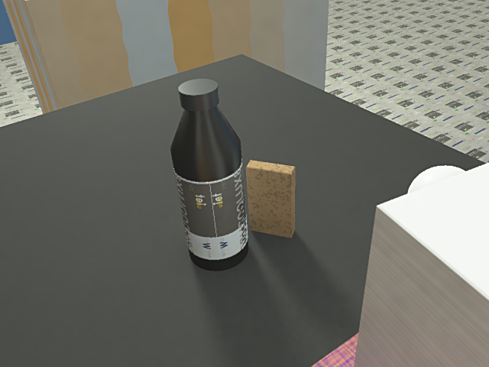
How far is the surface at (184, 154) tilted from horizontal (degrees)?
64 degrees.
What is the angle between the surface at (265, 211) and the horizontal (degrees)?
90 degrees.
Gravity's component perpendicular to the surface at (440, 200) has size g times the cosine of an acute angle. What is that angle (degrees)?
0 degrees.
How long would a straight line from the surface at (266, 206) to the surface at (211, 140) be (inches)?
4.5 inches.
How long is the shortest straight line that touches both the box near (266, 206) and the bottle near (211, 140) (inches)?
0.4 inches.
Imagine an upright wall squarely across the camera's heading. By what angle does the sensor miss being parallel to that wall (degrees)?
36 degrees.
